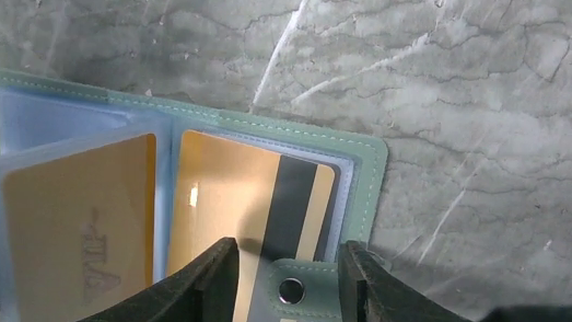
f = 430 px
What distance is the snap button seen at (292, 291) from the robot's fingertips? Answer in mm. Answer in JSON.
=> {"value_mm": 26}
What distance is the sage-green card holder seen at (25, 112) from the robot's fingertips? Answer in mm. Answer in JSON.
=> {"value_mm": 120}
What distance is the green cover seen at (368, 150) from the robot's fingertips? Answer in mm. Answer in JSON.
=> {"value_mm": 41}
